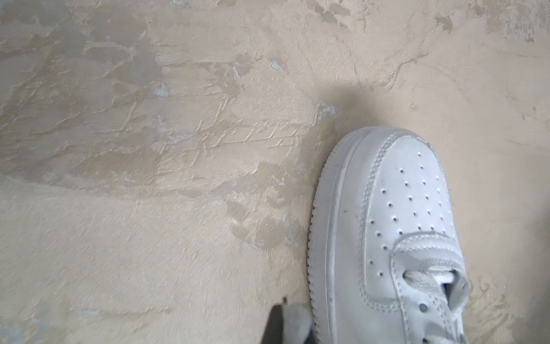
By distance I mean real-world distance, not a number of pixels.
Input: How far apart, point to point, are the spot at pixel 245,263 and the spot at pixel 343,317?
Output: 63 mm.
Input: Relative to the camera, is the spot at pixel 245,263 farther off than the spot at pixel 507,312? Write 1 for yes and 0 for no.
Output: 0
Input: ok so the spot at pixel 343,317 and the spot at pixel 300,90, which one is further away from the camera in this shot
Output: The spot at pixel 300,90.
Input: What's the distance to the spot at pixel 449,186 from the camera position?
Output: 268 mm.
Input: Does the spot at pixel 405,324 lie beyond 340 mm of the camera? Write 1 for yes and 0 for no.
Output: 0
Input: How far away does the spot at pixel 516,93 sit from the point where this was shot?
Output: 316 mm.
